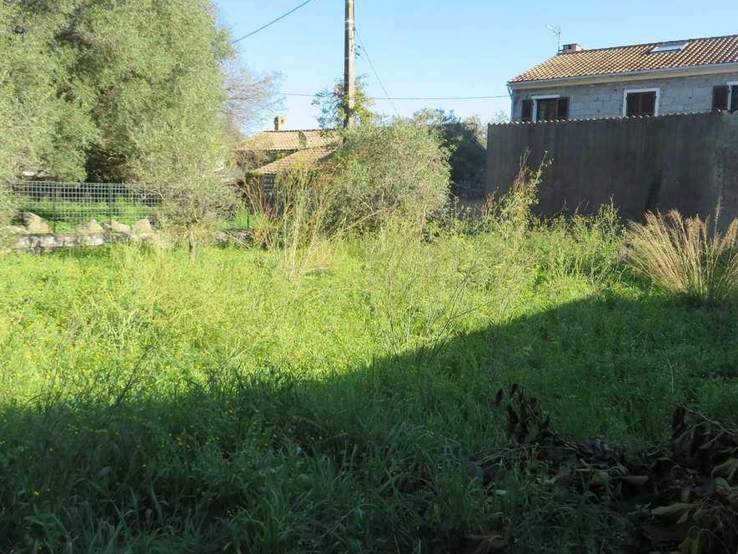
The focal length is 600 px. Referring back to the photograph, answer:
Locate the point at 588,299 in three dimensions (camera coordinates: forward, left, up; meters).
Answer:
(6.39, -2.36, -0.25)

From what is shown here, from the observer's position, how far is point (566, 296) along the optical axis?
656cm

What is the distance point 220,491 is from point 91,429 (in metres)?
0.74

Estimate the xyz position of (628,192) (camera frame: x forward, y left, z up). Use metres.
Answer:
(11.51, -5.07, 1.65)

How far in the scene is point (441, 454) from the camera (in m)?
2.75

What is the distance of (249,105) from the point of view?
78.5 feet

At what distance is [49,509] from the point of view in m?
2.35

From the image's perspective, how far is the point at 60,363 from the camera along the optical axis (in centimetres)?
427

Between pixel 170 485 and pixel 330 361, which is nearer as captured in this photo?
pixel 170 485

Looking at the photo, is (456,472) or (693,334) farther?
(693,334)

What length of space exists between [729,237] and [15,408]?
7191 millimetres

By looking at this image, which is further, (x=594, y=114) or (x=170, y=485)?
(x=594, y=114)

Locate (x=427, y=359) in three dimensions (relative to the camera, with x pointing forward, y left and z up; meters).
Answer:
(4.37, -0.43, -0.59)

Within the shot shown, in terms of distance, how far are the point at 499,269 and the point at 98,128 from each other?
1269 cm

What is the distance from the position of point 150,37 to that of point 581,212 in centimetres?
1110

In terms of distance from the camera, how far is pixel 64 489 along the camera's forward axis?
2511mm

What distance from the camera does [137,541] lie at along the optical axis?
219cm

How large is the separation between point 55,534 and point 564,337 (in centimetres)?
401

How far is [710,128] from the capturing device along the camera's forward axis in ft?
34.6

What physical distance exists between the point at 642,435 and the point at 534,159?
1013 cm

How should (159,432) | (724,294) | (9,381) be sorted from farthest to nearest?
(724,294)
(9,381)
(159,432)

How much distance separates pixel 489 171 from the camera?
45.0 ft

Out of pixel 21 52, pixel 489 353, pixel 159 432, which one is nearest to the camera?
pixel 159 432
